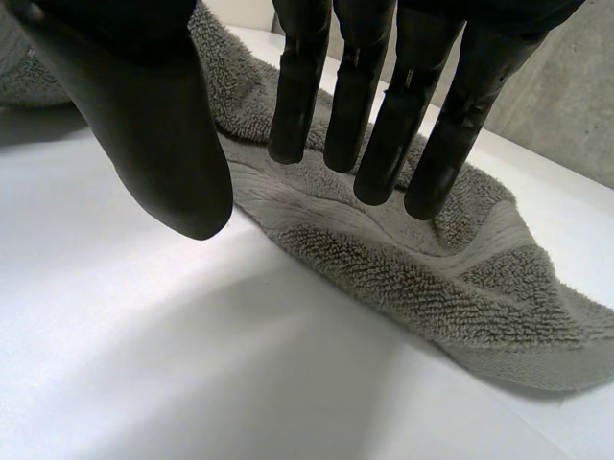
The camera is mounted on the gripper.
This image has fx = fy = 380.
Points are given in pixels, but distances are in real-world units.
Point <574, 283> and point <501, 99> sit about 0.428 m from each other.
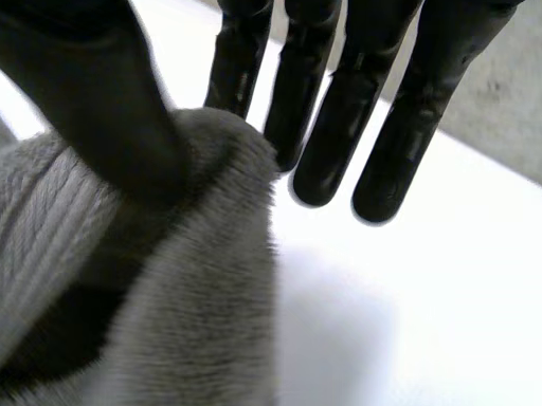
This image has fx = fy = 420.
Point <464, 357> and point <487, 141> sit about 0.396 m from each other.
